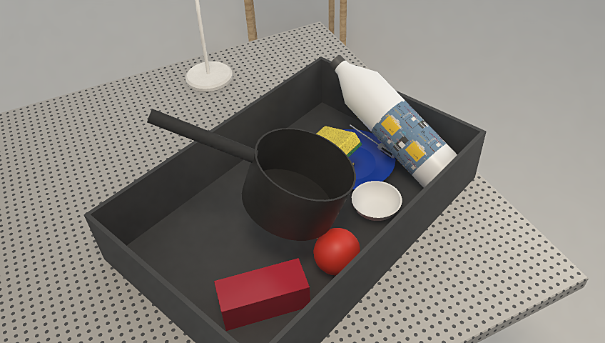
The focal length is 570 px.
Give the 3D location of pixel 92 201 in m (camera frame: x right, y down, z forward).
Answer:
(-0.415, 0.058, 1.118)

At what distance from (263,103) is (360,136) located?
0.219 meters

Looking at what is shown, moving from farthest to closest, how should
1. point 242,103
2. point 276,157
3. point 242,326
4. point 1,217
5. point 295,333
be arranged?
point 242,103 → point 1,217 → point 276,157 → point 242,326 → point 295,333

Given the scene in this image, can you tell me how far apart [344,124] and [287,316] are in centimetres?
49.3

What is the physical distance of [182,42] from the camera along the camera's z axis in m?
2.804

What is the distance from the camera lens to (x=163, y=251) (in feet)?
3.334

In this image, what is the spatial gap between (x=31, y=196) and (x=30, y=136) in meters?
0.199

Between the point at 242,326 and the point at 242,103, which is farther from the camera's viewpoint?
the point at 242,103

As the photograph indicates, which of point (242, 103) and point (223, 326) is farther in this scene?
point (242, 103)

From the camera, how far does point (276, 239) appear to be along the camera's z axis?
1028 millimetres

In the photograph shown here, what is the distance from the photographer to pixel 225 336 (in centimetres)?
76.1

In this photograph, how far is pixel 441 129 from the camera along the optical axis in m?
1.103

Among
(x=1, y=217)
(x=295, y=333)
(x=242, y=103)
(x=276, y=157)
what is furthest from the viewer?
(x=242, y=103)

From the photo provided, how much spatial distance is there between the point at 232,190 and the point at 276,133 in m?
0.223

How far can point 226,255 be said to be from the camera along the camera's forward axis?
1.005 meters

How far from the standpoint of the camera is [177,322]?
0.897 m

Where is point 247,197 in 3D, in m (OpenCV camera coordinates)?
(-0.087, 0.042, 0.907)

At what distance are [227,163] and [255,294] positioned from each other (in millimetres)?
348

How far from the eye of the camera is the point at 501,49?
265.2 cm

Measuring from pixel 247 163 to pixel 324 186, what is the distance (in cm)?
22.9

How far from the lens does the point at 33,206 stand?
3.650 feet

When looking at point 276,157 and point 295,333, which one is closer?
point 295,333

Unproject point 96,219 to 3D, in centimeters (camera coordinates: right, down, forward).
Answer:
(-34.4, 7.9, 94.5)
